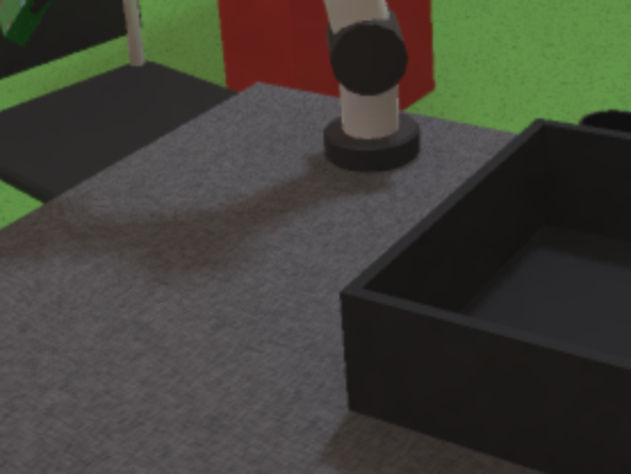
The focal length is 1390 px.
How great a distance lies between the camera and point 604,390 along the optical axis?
1085 mm

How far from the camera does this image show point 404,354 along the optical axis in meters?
1.180

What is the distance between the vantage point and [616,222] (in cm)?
147.0

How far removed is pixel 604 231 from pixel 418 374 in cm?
39.0

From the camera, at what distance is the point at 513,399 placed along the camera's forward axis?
1.137 m

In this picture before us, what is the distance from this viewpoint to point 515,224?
145.2 cm

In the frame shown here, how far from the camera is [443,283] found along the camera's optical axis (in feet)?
4.362

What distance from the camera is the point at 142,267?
1.498m

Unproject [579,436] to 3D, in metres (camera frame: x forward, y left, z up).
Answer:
(1.117, -0.205, -0.154)

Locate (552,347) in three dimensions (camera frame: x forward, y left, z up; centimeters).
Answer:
(109.5, -18.1, -8.4)

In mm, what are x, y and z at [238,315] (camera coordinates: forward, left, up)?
(1398, 78, -79)

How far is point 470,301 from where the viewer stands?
1.387 meters

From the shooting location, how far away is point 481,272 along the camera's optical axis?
1401 millimetres
